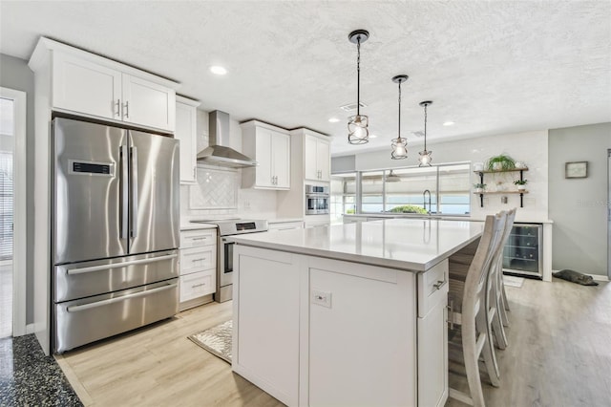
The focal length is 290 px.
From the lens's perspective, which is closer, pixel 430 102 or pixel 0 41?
pixel 0 41

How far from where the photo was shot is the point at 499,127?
4.60 m

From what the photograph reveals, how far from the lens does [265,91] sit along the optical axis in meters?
3.18

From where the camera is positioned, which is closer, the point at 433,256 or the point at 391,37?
the point at 433,256

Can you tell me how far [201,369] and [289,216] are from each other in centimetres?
293

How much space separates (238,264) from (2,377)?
68.4 inches

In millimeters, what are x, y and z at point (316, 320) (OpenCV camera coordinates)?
(56, 595, 1454)

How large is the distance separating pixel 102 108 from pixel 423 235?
2.75 meters

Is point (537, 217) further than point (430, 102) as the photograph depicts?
Yes

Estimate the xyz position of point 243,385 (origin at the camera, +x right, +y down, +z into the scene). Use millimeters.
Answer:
(-387, 1144, 1797)

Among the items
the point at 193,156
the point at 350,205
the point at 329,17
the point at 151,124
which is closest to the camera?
the point at 329,17

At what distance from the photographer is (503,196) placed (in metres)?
5.12

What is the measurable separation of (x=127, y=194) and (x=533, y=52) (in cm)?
354

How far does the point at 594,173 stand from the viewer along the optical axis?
4.36 metres

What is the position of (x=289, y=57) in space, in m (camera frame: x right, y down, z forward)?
(-0.13, -1.24, 2.44)

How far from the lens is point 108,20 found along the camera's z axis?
1950mm

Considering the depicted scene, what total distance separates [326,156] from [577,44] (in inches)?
134

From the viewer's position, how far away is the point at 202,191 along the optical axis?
3.82 meters

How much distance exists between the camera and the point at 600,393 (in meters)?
1.75

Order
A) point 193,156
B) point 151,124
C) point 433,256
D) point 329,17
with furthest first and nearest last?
point 193,156
point 151,124
point 329,17
point 433,256

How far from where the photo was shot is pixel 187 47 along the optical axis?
2283 millimetres

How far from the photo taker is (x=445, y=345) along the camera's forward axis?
153cm

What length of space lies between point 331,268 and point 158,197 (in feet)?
6.58
